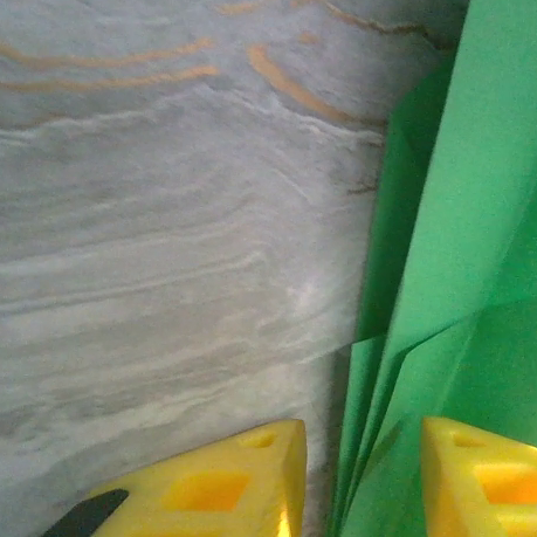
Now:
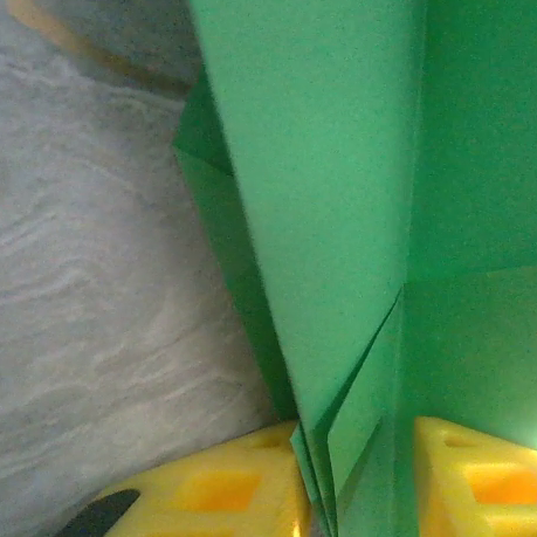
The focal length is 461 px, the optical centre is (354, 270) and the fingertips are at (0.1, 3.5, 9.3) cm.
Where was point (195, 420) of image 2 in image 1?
[314, 385]
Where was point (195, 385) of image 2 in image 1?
[320, 355]
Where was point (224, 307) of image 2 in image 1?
[350, 293]
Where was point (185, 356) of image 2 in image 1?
[316, 331]
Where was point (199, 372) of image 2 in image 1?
[324, 345]
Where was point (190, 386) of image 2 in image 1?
[316, 356]
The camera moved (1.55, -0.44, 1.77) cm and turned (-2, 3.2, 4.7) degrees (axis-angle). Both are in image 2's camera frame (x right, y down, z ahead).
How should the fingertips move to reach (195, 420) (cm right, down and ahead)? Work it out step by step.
Match in image 1: (314, 385)
Lens distortion: small
With the camera's turn undone = (314, 385) rotated by (2, -3.2, -4.7) degrees = (297, 373)
Disparity in x = 297 − 195 = 102 px
Pixels from centre = 297 − 354 = -57 px
Depth = (focal length × move right − pixels from centre × move ahead) / disparity = (461 × 1.55 − (-57) × 1.77) / 102 = (714.55 − (-100.89)) / 102 = 815.44 / 102 = 8.0 cm
Right of the camera = (x − centre x) × depth / focal length = (195 − 354) × 8.0 / 461 = -2.8 cm
Down from the camera = (y − centre y) × depth / focal length = (420 − 270) × 8.0 / 461 = 2.6 cm
From the fingertips = (right, down, depth) − fingertips = (-2.8, 2.6, 8.0) − (0.1, 3.5, 9.3) = (-2.9, -0.9, -1.3) cm
Would the fingertips close on that exact spot? maybe
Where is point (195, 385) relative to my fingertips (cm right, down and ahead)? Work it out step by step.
Match in image 1: (320, 355)
Lens distortion: small
With the camera's turn undone = (320, 355) rotated by (2, -3.2, -4.7) degrees = (301, 342)
Disparity in x = 301 − 195 = 106 px
Pixels from centre = 301 − 354 = -53 px
Depth = (focal length × move right − pixels from centre × move ahead) / disparity = (461 × 1.55 − (-53) × 1.77) / 106 = (714.55 − (-93.81)) / 106 = 808.36 / 106 = 7.6 cm
Right of the camera = (x − centre x) × depth / focal length = (195 − 354) × 7.6 / 461 = -2.6 cm
Down from the camera = (y − centre y) × depth / focal length = (385 − 270) × 7.6 / 461 = 1.9 cm
From the fingertips = (right, down, depth) − fingertips = (-2.6, 1.9, 7.6) − (0.1, 3.5, 9.3) = (-2.7, -1.6, -1.7) cm
Would the fingertips close on that exact spot? no
